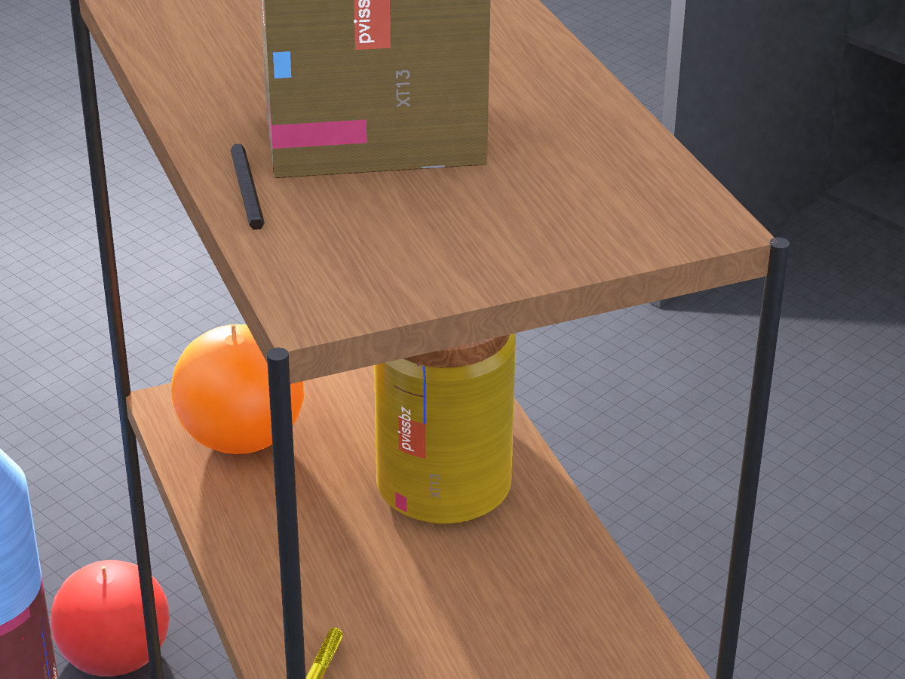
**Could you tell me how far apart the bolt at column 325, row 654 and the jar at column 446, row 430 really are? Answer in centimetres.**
14

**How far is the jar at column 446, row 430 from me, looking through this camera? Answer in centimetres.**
102

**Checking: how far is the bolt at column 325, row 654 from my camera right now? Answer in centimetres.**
97

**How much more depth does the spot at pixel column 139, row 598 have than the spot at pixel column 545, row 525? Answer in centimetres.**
27

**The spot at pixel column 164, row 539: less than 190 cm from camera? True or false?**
true

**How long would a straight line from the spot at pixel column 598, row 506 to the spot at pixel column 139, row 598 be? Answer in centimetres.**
39

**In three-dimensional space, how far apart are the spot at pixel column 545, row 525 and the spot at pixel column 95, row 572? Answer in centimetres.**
42

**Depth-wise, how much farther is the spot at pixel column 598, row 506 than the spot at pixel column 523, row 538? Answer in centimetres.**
47

